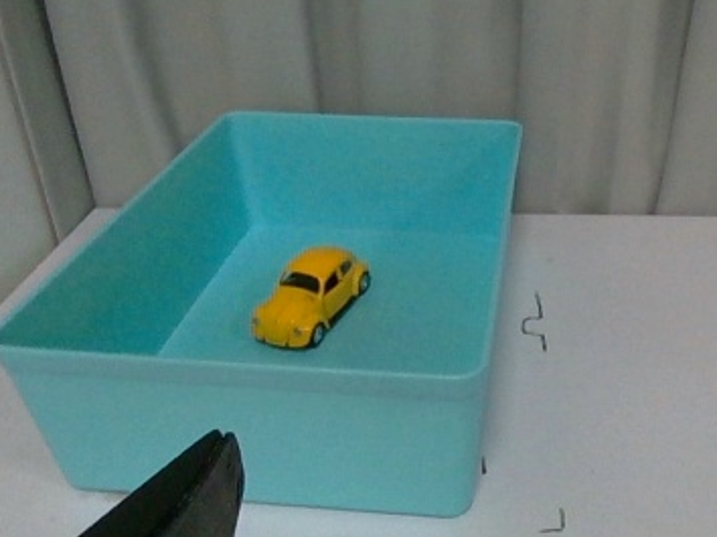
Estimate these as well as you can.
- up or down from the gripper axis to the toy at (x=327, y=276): down
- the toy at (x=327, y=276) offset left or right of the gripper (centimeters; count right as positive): -10.8
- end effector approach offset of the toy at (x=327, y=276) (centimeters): 37.4
